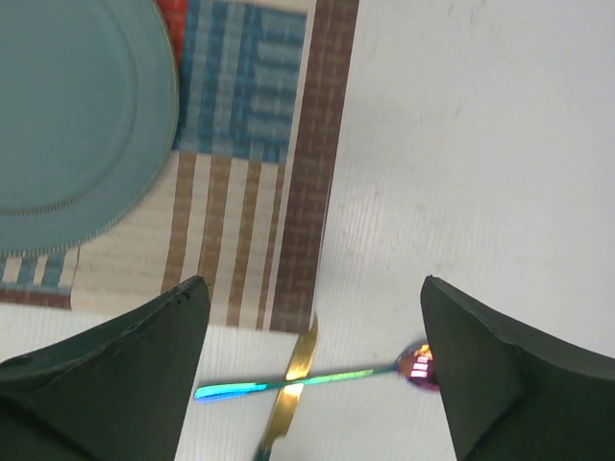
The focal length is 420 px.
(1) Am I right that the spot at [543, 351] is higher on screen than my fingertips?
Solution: No.
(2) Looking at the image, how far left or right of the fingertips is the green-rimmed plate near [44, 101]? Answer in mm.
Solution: That's 179 mm left.
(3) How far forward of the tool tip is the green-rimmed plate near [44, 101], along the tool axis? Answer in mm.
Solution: Looks like 158 mm.
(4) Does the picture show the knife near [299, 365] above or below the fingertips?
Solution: In the picture, the knife near [299, 365] is below the fingertips.
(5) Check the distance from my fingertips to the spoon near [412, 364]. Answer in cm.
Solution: The gap is 21 cm.
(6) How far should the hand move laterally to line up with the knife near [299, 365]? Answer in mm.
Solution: Roughly 13 mm left for the knife near [299, 365].
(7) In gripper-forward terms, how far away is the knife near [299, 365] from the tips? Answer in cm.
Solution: I'd say 4 cm.
